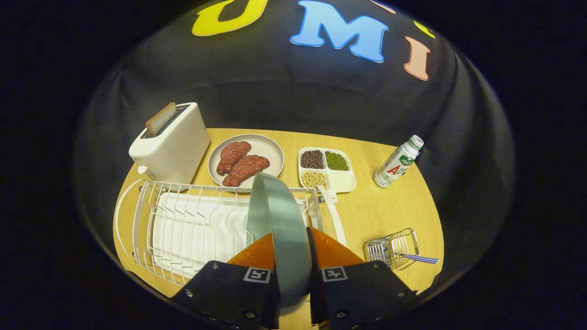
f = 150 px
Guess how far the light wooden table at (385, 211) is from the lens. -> 355 mm
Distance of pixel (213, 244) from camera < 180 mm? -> No
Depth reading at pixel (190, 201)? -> 278 mm
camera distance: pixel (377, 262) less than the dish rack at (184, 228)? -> Yes
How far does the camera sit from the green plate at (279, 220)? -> 94 mm
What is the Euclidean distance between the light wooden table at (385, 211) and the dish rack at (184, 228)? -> 509 mm
